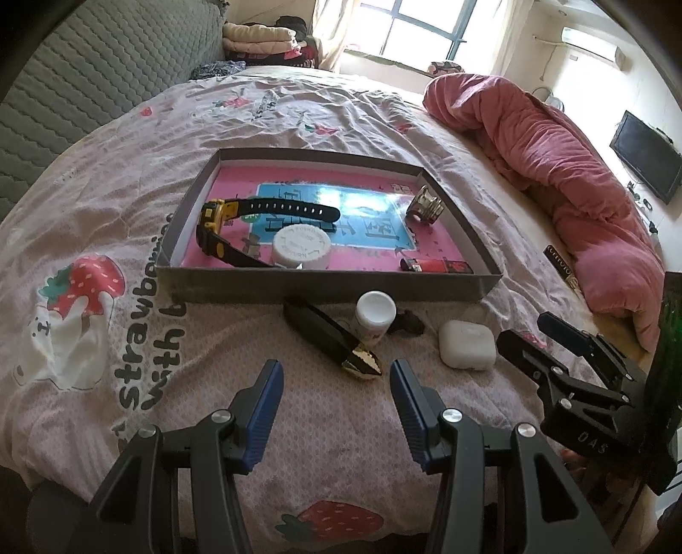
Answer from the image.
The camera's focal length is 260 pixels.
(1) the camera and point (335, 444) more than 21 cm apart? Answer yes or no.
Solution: No
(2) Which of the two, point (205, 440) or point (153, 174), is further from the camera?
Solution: Point (153, 174)
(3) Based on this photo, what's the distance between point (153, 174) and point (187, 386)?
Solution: 29.8 cm
